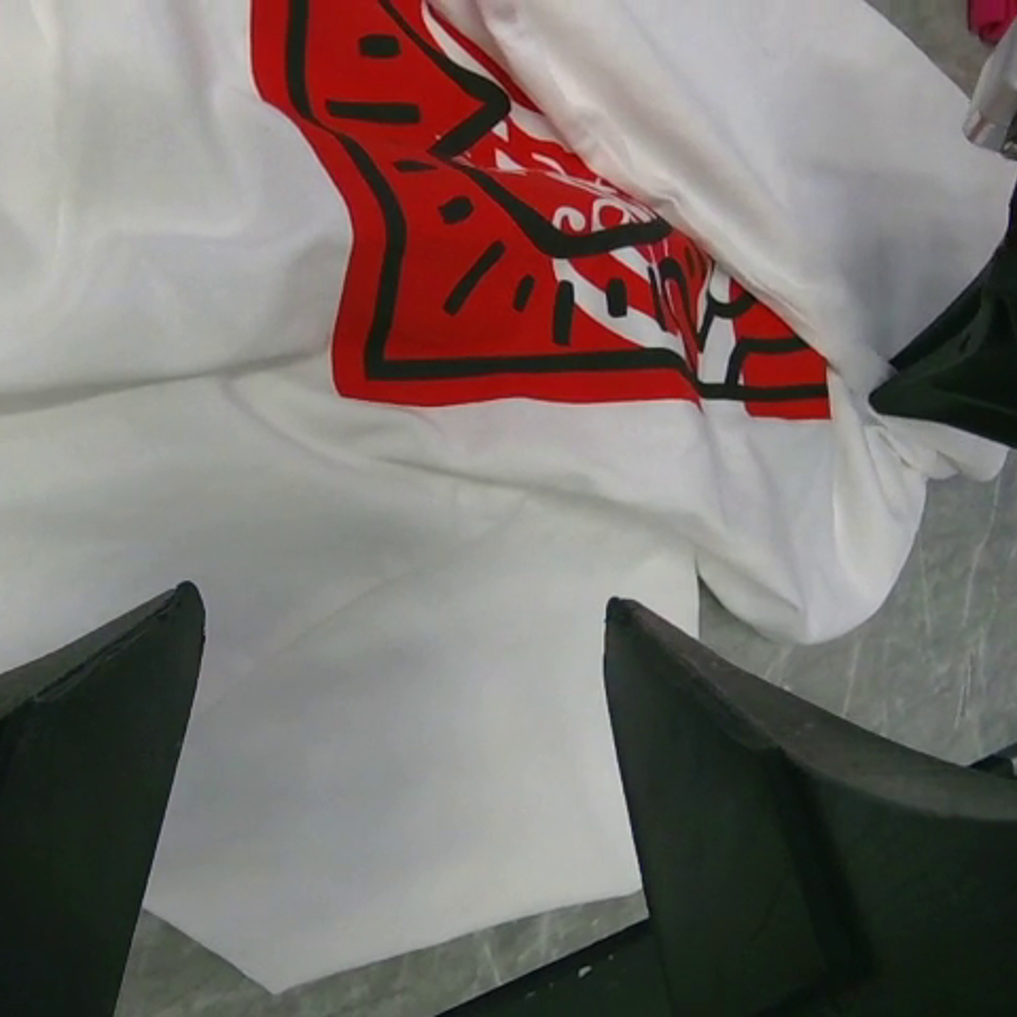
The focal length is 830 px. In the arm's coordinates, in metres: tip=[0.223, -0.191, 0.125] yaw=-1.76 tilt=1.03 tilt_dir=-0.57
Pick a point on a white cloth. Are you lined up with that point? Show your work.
White cloth: at (47, 397)
Spot straight below the gripper: (217, 583)
Gap right in the picture ≈ -0.047 m
Gap up in the picture ≈ 0.050 m
Picture right, in the arm's axes = (cos(yaw), sin(yaw)) = (cos(-1.76), sin(-1.76)) = (-0.188, -0.982)
Picture up, in the arm's axes = (-sin(yaw), cos(yaw)) = (0.982, -0.188)
Move = gap right · picture right + gap up · picture up = -0.047 · (-0.188, -0.982) + 0.050 · (0.982, -0.188) = (0.058, 0.037) m
New position = tip + move = (0.223, -0.191) + (0.058, 0.037) = (0.281, -0.154) m
Length of the move = √(0.058² + 0.037²) = 0.069 m
Lined up (within 0.02 m)? 0.069 ≥ 0.02, so no
